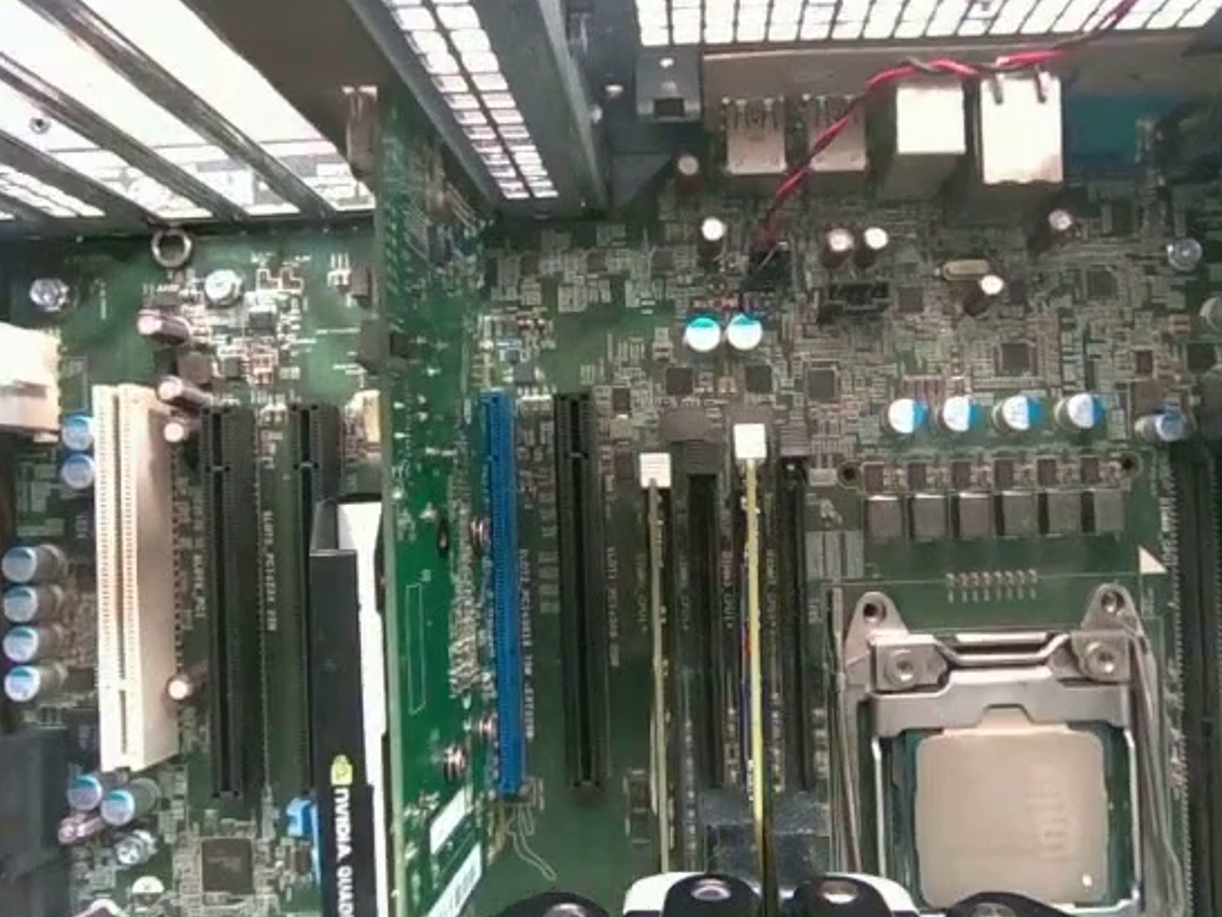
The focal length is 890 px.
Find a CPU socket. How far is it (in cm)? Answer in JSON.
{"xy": [1005, 801], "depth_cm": 20.1}
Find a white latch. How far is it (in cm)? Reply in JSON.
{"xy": [752, 445], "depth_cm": 19.1}
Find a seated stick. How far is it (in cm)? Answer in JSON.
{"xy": [658, 655], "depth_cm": 17.8}
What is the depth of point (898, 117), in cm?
18.3
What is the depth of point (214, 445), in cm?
20.0
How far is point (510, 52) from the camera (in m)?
0.136
